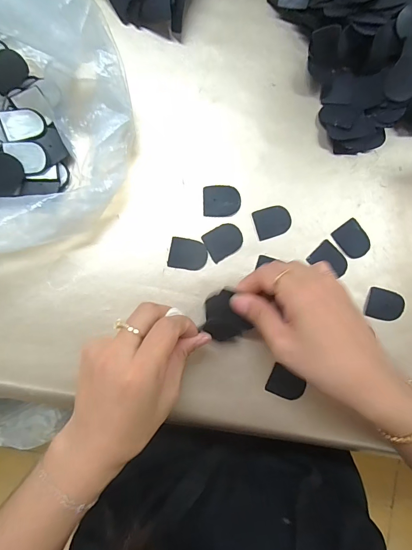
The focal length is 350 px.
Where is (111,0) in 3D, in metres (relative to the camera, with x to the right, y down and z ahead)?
(-0.084, -0.245, 0.318)

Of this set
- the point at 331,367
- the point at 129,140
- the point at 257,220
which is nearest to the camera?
the point at 331,367

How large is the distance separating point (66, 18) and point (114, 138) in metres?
0.080

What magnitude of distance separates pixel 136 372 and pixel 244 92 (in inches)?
10.55

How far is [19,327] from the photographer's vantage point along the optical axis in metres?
0.299

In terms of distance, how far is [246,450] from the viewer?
40.9 centimetres

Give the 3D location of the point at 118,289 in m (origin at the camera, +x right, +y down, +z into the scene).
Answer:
(-0.077, 0.013, 0.309)

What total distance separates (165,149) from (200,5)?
0.466ft

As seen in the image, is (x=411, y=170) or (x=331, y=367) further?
(x=411, y=170)

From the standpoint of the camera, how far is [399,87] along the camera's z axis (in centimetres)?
30.7

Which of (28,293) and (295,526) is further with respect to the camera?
(295,526)

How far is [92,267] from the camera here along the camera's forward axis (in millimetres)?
311

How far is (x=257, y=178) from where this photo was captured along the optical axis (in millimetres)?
324

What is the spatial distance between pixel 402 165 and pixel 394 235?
0.068m

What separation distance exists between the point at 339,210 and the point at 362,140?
6.6 centimetres

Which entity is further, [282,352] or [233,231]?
[233,231]

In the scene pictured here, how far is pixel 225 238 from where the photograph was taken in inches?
12.53

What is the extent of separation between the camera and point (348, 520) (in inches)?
14.97

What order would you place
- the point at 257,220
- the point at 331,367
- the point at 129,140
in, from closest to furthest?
the point at 331,367 < the point at 129,140 < the point at 257,220

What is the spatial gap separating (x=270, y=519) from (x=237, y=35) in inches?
18.83

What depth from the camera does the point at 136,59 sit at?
32.1 centimetres

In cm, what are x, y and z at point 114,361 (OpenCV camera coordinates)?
(-5.9, 5.6, 22.5)

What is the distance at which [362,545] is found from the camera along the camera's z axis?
1.250 feet
